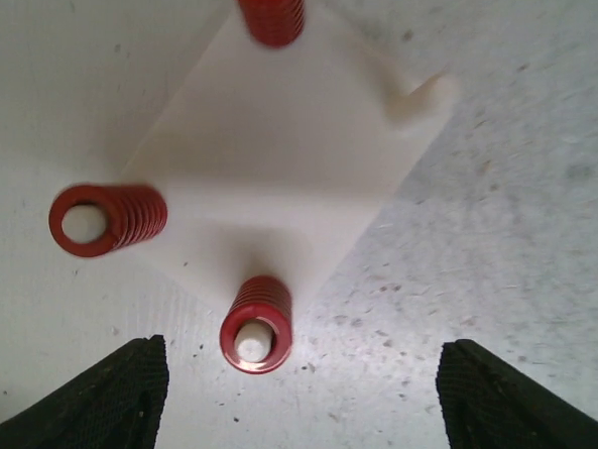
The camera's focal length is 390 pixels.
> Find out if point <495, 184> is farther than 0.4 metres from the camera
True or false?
False.
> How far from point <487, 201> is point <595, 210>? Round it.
0.06 metres.
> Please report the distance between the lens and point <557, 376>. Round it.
0.22 metres.
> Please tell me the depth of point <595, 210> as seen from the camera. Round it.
0.21 metres.
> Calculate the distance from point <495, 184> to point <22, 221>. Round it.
0.26 metres.
